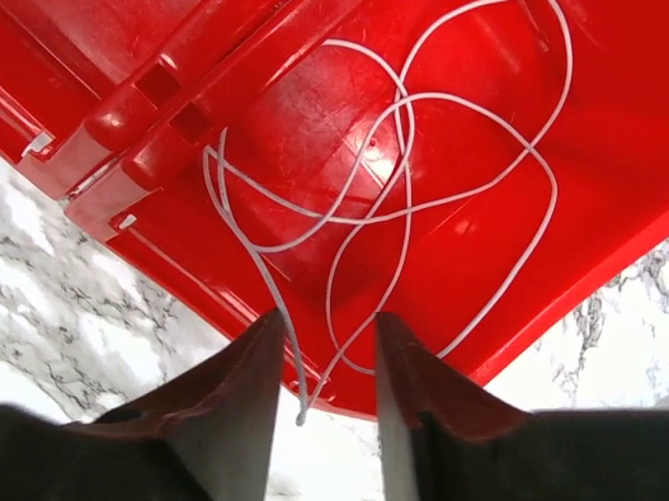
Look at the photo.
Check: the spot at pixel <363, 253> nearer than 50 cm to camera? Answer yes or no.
yes

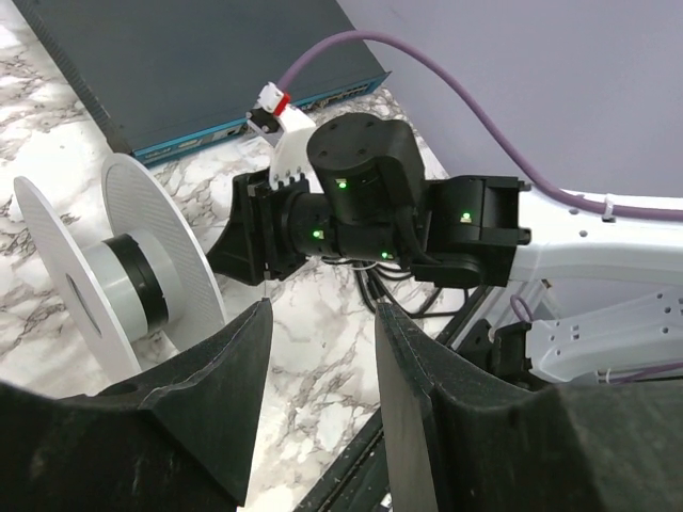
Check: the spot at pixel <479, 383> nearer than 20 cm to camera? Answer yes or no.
yes

